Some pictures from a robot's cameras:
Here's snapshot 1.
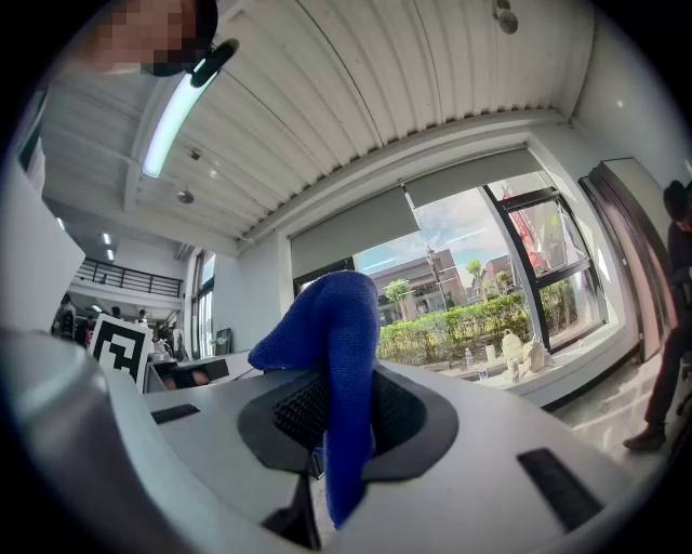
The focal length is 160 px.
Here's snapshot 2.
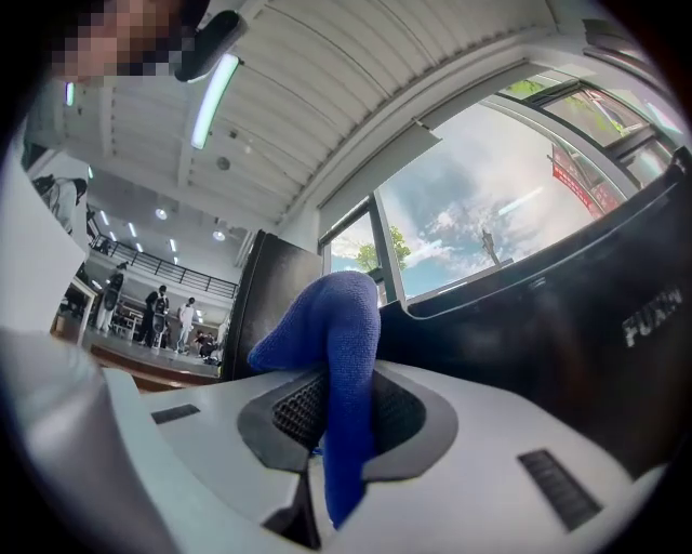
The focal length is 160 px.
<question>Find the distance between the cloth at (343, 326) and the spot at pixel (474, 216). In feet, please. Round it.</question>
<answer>4 ft</answer>
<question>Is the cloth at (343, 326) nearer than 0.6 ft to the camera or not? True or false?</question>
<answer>true</answer>
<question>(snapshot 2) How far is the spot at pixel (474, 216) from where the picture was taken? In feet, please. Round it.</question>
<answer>3 ft</answer>
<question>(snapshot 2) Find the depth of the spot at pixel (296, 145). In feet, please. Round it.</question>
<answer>6 ft</answer>
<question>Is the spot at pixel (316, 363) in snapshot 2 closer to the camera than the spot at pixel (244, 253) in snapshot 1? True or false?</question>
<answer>true</answer>
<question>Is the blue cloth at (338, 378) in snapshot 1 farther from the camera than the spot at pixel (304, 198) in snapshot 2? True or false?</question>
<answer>false</answer>
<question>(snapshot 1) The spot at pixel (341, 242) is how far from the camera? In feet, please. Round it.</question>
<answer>6 ft</answer>
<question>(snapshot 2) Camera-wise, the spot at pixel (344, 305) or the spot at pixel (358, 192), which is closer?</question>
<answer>the spot at pixel (344, 305)</answer>
